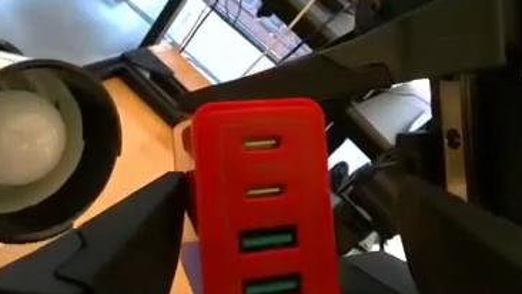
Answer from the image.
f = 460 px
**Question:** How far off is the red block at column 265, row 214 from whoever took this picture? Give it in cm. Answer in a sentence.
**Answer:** Looking through the camera, the red block at column 265, row 214 is about 9 cm away.

